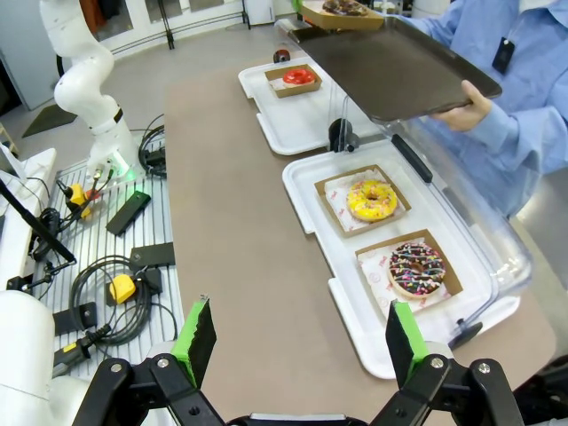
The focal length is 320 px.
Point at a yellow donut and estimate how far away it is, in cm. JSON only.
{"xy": [371, 199], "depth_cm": 59.4}
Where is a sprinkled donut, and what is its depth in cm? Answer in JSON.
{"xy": [417, 270], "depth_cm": 47.6}
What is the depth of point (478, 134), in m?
0.438
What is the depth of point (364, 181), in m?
0.611
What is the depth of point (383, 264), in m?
0.527
